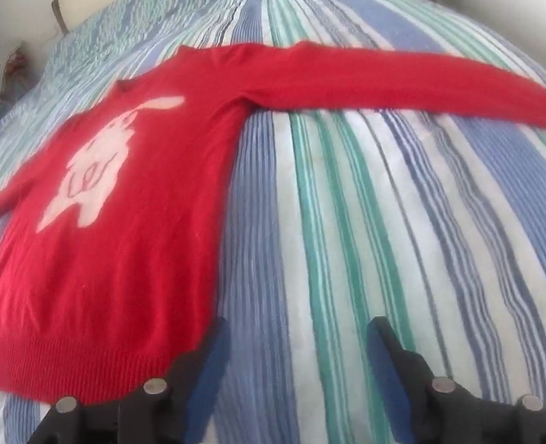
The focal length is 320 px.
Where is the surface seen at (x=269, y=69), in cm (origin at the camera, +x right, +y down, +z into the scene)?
(-0.7, -17.3, 33.1)

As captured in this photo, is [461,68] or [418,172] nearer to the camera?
[418,172]

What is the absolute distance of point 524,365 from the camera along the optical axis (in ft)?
0.344

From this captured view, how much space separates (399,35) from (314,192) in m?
0.272

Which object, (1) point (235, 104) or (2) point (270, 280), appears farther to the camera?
(1) point (235, 104)

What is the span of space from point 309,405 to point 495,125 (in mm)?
243

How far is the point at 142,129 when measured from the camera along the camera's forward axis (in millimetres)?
333

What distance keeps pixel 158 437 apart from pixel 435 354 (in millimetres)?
125

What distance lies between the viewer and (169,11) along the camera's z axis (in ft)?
3.667

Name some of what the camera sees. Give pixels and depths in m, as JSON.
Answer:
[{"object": "ribbed hem", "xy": [77, 368], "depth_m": 0.165}]

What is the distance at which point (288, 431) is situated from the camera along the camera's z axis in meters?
0.126

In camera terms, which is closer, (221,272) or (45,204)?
(221,272)

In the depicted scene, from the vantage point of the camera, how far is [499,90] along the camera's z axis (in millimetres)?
214

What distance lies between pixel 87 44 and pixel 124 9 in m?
0.260

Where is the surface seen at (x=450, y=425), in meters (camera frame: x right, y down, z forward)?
(0.041, 0.047, 0.054)

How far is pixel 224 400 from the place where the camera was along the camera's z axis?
143 millimetres

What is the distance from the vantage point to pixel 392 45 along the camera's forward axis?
31.1cm

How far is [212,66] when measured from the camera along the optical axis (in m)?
0.386
